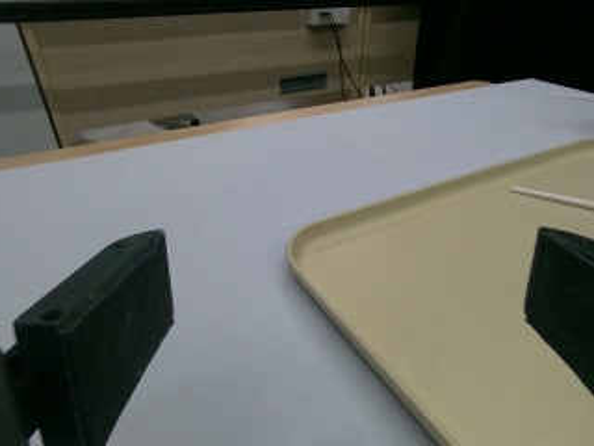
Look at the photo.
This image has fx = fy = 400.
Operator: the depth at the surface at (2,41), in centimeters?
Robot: 102.2
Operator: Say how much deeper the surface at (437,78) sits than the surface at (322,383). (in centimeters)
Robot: 122.6
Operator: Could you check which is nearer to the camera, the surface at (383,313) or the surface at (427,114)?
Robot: surface at (383,313)
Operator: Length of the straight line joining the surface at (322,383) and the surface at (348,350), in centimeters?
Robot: 2.3
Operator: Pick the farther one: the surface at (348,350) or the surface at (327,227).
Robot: surface at (327,227)
